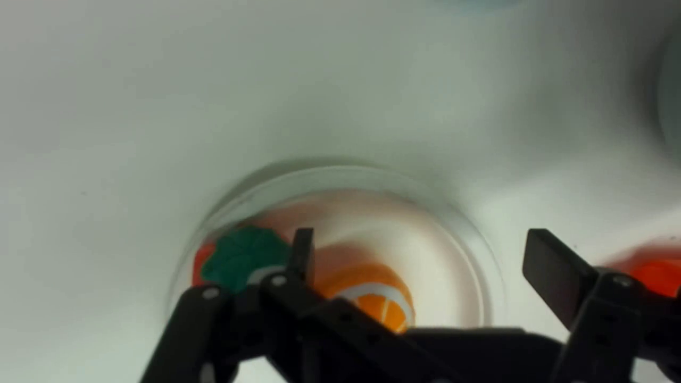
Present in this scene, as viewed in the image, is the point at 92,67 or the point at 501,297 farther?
the point at 501,297

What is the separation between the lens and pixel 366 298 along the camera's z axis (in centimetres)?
17.5

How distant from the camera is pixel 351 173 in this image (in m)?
0.192

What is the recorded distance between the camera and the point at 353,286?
0.590 feet

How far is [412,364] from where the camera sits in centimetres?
7.5

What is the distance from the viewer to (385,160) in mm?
194

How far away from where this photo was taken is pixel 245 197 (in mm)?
191

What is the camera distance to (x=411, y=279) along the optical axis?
21.0cm

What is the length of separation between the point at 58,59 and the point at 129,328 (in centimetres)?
14.0

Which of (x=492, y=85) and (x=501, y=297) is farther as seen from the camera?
(x=501, y=297)

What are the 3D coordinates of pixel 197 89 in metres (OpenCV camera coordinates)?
(-0.068, -0.049, 0.182)

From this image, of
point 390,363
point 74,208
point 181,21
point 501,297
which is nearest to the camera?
point 390,363

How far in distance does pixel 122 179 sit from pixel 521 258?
0.211 metres

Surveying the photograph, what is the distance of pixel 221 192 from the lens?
7.67 inches

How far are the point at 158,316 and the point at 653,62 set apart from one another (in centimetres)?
28.3

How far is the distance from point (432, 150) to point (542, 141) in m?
0.056

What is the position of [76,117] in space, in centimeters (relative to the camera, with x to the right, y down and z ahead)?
(-12.6, -3.6, 18.4)

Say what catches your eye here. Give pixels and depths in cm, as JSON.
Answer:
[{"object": "orange", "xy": [383, 300], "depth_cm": 17.7}, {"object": "strawberry", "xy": [245, 252], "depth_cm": 16.6}]
